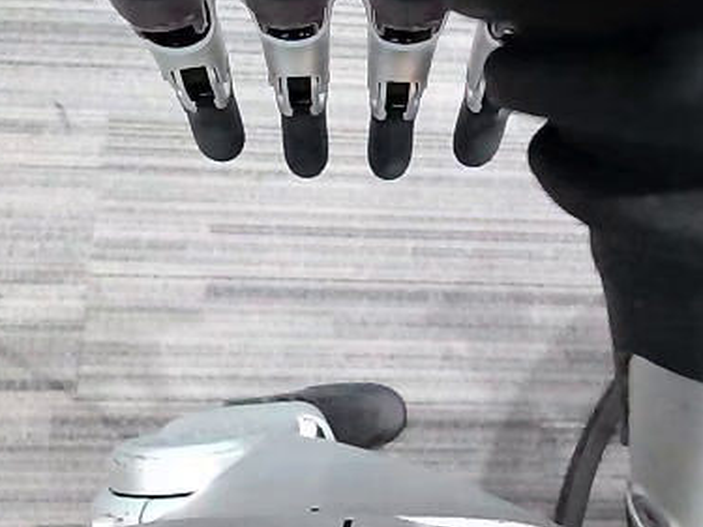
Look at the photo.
### Depth estimate for the surface at (364, 385), please. (in cm) Return JSON.
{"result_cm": 53.6}

### Depth estimate for the surface at (604, 160), please. (in cm) Return JSON.
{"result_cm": 6.2}

### Depth estimate for the surface at (458, 469), please. (in cm) Return JSON.
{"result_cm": 52.1}

### Depth estimate for the surface at (400, 293), please. (in cm) Return JSON.
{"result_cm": 56.6}

